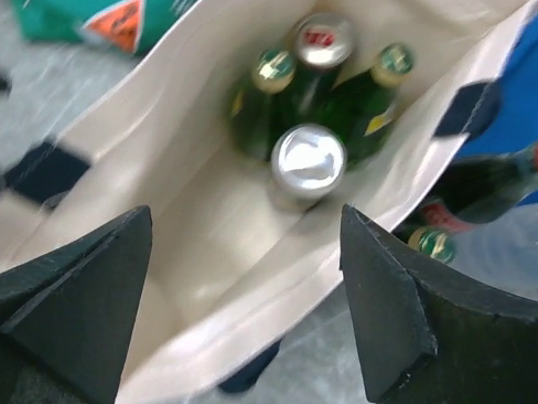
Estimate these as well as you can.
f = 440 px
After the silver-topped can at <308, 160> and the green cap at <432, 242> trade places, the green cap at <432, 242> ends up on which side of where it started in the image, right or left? left
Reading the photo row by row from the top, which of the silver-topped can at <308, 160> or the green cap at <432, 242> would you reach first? the silver-topped can
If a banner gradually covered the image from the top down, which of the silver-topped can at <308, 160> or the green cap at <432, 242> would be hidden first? the silver-topped can
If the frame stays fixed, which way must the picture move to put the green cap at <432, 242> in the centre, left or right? left
